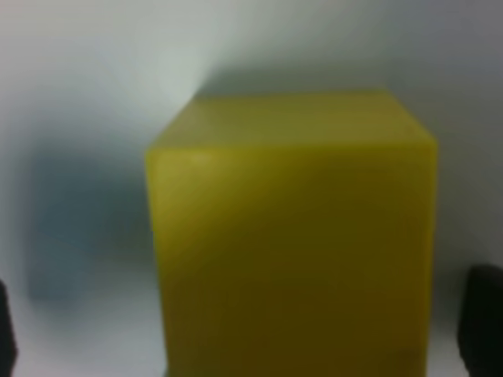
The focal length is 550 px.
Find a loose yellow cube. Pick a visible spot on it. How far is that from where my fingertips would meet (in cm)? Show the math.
Where the fingertips would meet: pixel (224, 297), depth ≈ 12.0 cm
Loose yellow cube: pixel (293, 231), depth ≈ 9.3 cm
Ahead = object depth - fingertip depth = 9.3 - 12.0 = -2.7 cm
Right of the fingertips ≈ 1.1 cm
Down from the fingertips ≈ -1.8 cm
Total distance = sqrt(ahead^2 + right^2 + down^2) = sqrt((-2.7)^2 + 1.1^2 + (-1.8)^2) = 3.4 cm
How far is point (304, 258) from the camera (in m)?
0.094
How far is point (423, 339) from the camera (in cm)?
9.5
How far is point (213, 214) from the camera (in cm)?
9.3
